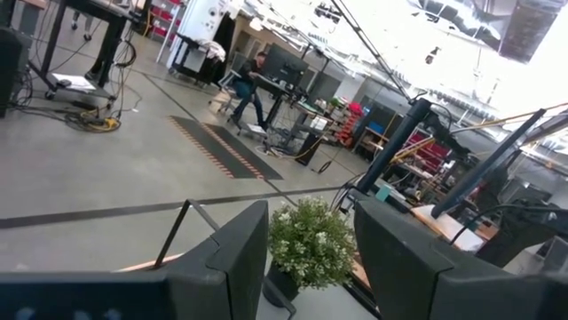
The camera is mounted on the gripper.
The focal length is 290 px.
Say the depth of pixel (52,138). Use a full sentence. From the lens, pixel (52,138) is about 6.7 ft away.
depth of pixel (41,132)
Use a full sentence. In this image, the depth of pixel (41,132) is roughly 6.7 ft.
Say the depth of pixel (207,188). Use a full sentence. Along the camera's viewing axis, pixel (207,188) is 8.1 ft out.
